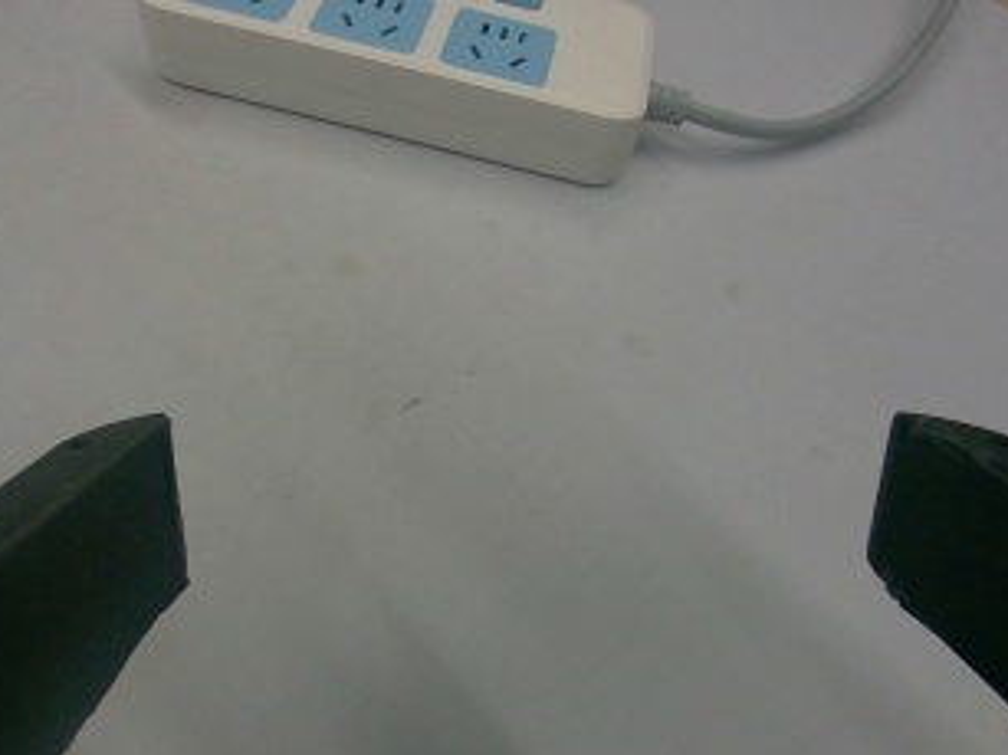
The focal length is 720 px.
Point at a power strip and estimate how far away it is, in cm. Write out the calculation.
Pixel: (504, 80)
Edge pixels: (221, 91), (648, 91)
Apparent size = 648 − 221 = 427 px
Actual size ≈ 14.0 cm
Depth = focal length × actual size ÷ apparent size = 720 × 14.0 ÷ 427 = 23.6 cm
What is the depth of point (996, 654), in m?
0.08
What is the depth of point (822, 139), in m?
0.28
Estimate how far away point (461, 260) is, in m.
0.22
